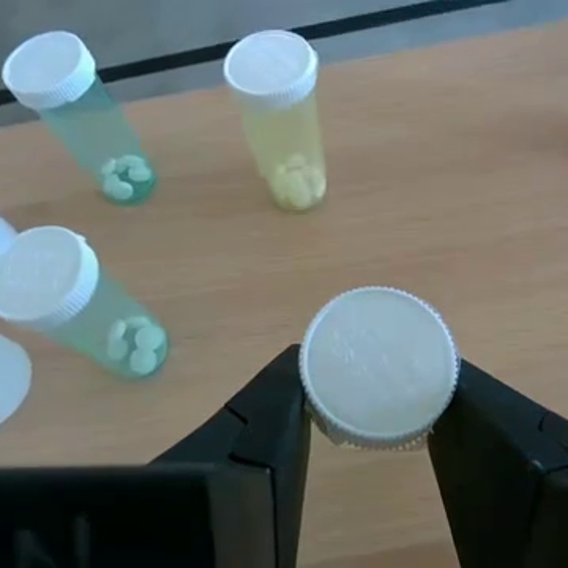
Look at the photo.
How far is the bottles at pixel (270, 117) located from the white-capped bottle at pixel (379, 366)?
95 mm
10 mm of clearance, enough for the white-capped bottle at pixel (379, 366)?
no
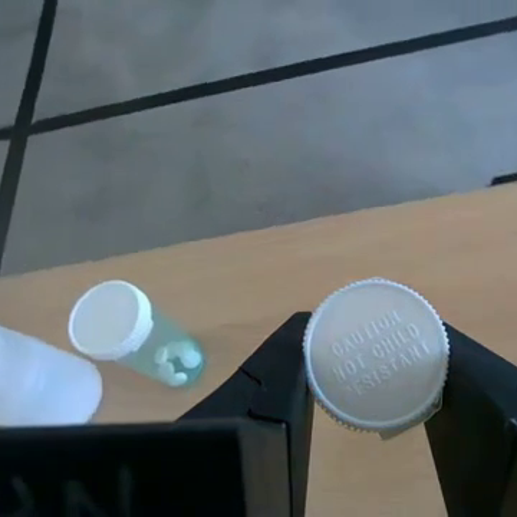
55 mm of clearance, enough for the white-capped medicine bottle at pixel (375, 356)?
yes
